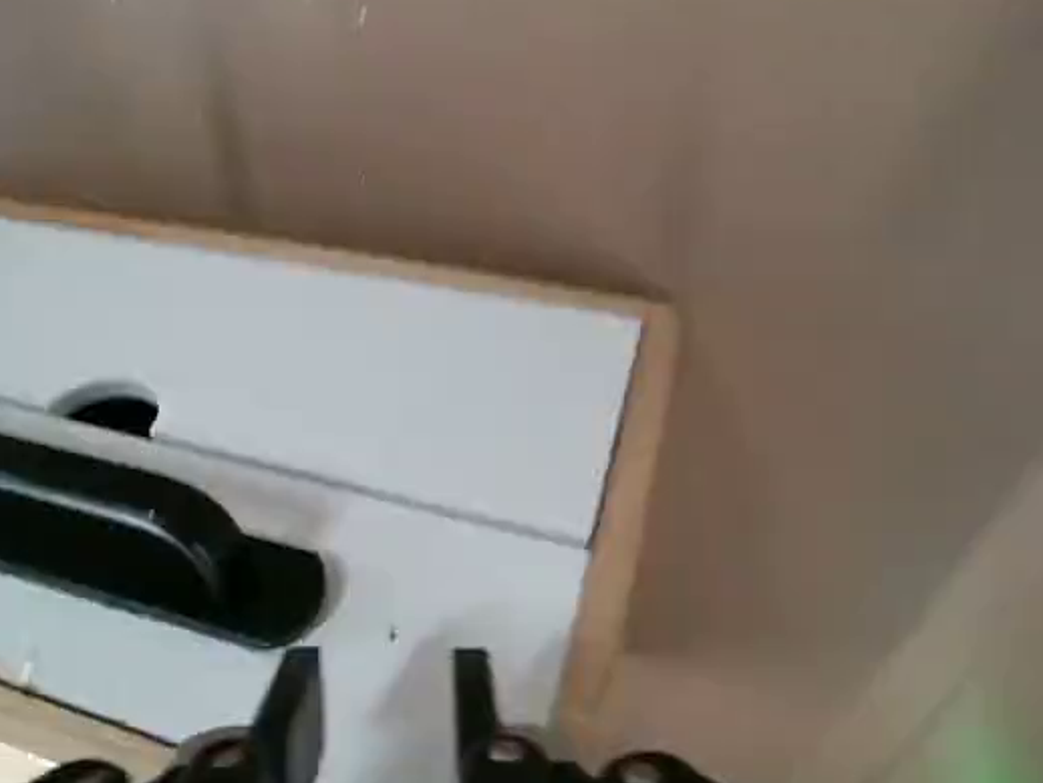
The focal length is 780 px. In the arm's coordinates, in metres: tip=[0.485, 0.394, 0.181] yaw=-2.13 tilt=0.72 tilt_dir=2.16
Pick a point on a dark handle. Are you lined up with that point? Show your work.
Dark handle: at (29, 518)
Where the gripper would land if lowered straight down: (577, 230)
Offset right in the image ≈ -0.115 m
Offset up in the image ≈ -0.019 m
Image right, in the arm's axes = (cos(yaw), sin(yaw)) = (cos(-2.13), sin(-2.13)) = (-0.531, -0.848)
Image up, in the arm's axes = (-sin(yaw), cos(yaw)) = (0.848, -0.531)
Move = offset right * image right + offset up * image up = -0.115 * (-0.531, -0.848) + (-0.019) * (0.848, -0.531) = (0.045, 0.108) m
Target = tip + move = (0.485, 0.394) + (0.045, 0.108) = (0.530, 0.502) m
Distance to move = sqrt(0.045^2 + 0.108^2) = 0.117 m
Lined up (within 0.02 m)? 0.117 >= 0.02, so no
